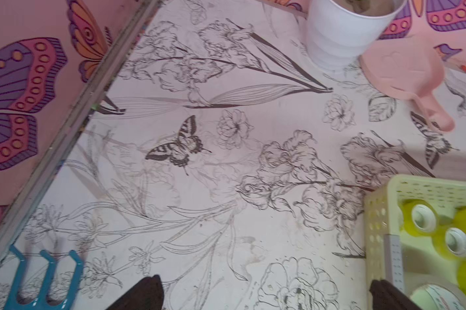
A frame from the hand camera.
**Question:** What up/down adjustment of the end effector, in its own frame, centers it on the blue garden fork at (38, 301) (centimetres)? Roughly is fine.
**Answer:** 16 centimetres down

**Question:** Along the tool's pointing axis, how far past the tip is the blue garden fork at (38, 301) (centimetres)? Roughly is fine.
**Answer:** Around 10 centimetres

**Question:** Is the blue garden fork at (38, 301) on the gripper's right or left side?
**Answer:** Left

